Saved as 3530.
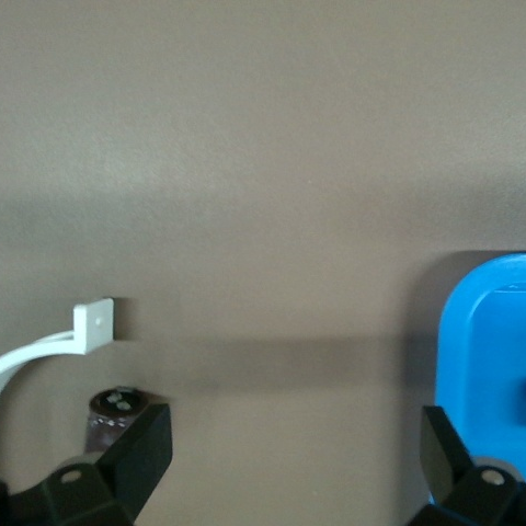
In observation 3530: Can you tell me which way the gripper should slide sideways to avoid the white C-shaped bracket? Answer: right
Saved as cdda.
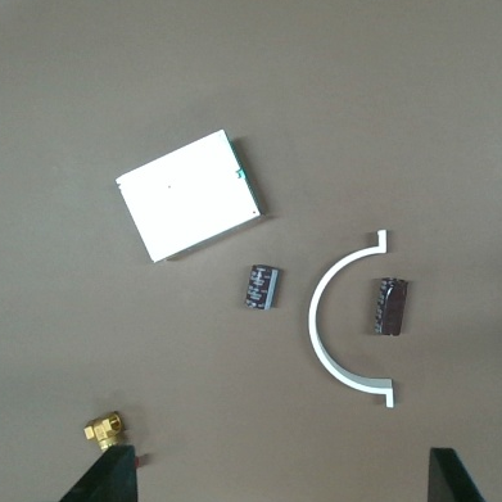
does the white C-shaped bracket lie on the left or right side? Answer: right
